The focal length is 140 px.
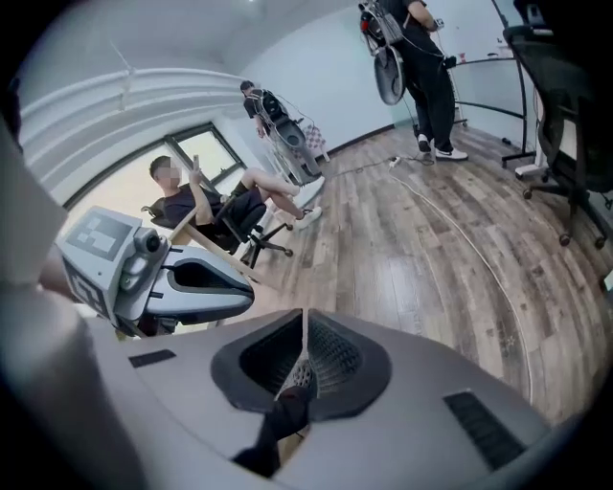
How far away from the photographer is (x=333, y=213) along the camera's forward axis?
129.5 cm

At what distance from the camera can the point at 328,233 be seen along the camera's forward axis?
1.153 meters

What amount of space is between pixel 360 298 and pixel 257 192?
3.313 ft

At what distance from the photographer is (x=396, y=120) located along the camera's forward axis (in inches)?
79.14

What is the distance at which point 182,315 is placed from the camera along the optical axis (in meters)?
0.095

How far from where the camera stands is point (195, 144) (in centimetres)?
153.6

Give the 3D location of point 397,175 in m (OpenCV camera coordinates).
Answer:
(0.847, -0.616, 1.175)

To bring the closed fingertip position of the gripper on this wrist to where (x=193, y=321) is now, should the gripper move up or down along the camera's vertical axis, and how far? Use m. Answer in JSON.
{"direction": "down", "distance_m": 0.022}

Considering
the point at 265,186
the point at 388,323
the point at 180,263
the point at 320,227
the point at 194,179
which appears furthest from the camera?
the point at 320,227

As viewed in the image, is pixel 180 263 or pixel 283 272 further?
pixel 283 272

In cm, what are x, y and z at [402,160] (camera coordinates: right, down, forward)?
(104.5, -88.2, 130.0)

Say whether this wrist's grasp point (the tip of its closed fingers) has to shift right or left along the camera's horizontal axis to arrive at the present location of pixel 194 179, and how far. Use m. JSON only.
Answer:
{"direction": "left", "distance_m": 0.721}

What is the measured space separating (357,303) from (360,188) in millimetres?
1127

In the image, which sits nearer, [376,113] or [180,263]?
[180,263]

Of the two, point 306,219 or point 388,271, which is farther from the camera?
point 306,219

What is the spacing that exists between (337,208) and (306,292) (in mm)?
828

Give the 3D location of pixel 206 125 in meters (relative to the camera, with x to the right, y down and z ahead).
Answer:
(-1.598, -1.823, 1.651)

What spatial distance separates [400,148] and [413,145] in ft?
0.547

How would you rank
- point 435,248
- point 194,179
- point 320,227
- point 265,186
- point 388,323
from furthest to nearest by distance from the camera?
point 320,227 → point 265,186 → point 194,179 → point 435,248 → point 388,323

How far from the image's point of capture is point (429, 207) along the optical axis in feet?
2.517

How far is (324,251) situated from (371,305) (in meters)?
0.510

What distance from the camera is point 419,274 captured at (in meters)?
0.578

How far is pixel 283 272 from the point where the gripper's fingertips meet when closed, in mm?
1047

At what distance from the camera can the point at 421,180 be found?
95.5cm

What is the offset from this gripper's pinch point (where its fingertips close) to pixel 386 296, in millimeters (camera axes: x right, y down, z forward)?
(376, 207, 498)

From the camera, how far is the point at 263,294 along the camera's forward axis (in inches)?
41.62

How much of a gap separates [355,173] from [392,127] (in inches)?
71.36
